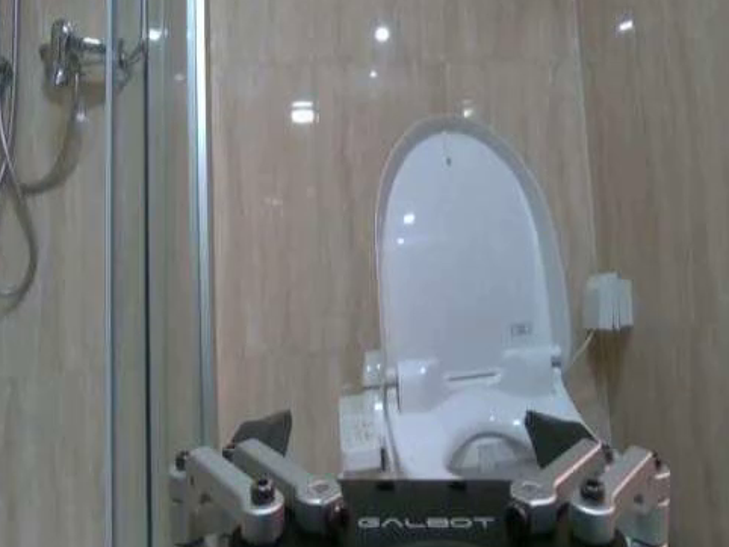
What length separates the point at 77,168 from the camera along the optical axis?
1.253 m

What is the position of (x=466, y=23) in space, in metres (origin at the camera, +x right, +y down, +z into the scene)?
(0.296, -0.543, 1.401)

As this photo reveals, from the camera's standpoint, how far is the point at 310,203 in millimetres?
1311

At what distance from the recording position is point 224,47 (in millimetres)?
1327

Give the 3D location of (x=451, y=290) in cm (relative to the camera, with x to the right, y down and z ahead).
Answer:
(18.5, 2.7, 104.0)

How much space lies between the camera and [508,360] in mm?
1005

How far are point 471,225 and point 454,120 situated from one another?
0.198 meters

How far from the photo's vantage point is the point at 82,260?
1234 mm

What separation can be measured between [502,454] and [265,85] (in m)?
0.919

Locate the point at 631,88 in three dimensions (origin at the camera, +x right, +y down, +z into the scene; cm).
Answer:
(66.3, -34.5, 118.7)

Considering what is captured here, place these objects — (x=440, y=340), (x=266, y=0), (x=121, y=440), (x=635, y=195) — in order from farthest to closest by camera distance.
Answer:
(x=266, y=0)
(x=635, y=195)
(x=440, y=340)
(x=121, y=440)

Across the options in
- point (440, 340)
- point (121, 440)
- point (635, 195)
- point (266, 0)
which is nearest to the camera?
point (121, 440)

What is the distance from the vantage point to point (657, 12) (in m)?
1.087

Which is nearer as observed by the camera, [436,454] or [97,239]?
[436,454]

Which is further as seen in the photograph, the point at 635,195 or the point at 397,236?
the point at 635,195

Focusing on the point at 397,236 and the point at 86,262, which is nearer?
the point at 397,236

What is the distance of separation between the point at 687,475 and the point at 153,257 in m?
1.146

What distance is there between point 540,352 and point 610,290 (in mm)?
358

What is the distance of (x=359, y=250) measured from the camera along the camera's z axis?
4.300 ft

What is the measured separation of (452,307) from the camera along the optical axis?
1.033 meters

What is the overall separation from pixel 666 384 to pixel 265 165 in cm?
105.7

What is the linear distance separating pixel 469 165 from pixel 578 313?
0.492 metres

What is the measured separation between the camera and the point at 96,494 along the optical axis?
117.4 cm
